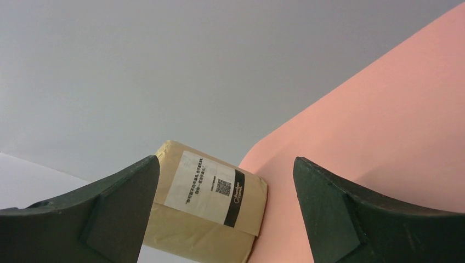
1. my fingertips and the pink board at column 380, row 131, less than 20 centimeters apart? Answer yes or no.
Yes.
